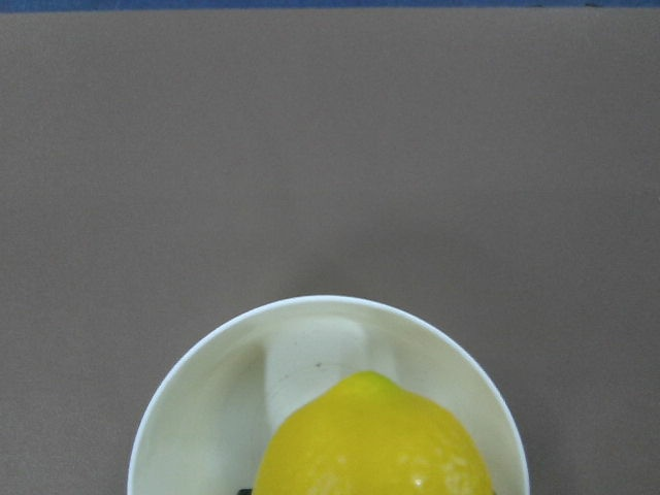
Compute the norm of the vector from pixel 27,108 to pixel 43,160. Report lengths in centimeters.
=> The real-world distance between pixel 27,108 and pixel 43,160 is approximately 2.2 centimeters.
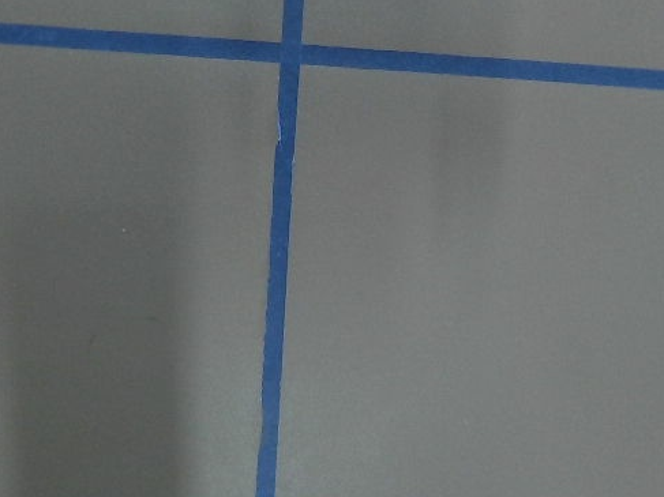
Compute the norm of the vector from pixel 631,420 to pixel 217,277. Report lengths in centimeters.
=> The real-world distance between pixel 631,420 and pixel 217,277 is approximately 23.4 centimeters.
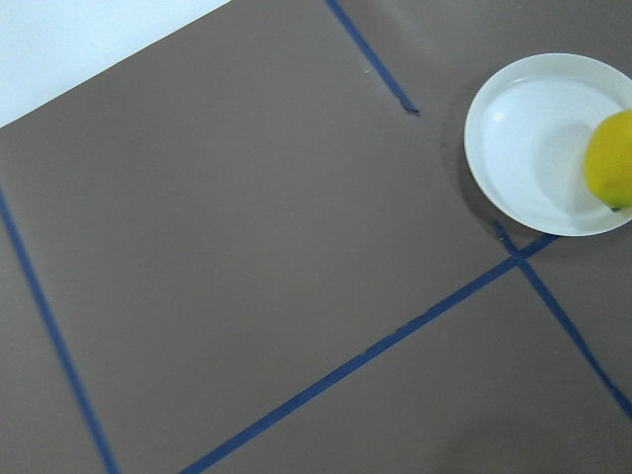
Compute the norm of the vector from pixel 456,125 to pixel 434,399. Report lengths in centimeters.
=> The real-world distance between pixel 456,125 and pixel 434,399 is approximately 26.3 centimeters.
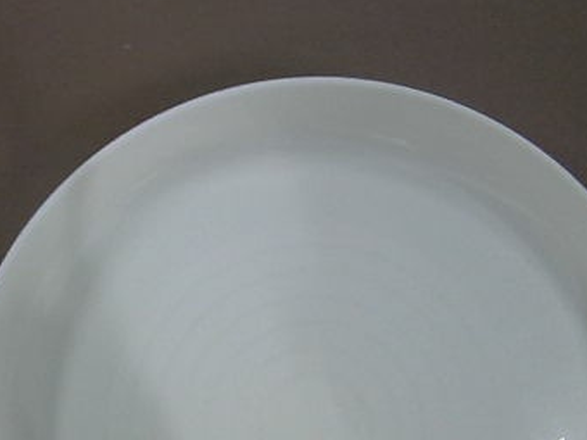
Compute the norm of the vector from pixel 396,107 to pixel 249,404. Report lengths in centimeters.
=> The real-world distance between pixel 396,107 and pixel 249,404 is approximately 9.0 centimeters.
